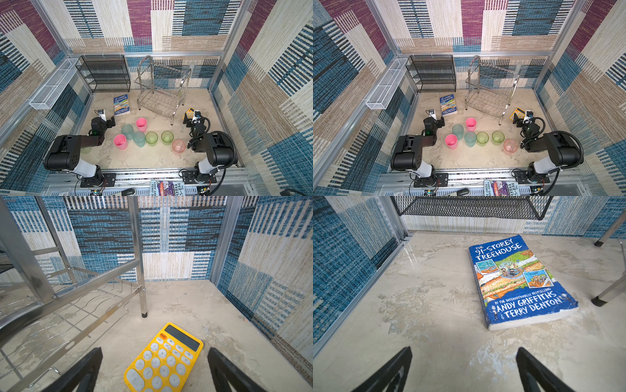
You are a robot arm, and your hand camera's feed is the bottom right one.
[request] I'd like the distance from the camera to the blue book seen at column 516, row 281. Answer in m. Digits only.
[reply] 0.198
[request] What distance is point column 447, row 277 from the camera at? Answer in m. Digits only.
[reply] 0.247
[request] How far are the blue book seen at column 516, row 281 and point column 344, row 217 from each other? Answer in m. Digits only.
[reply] 0.394
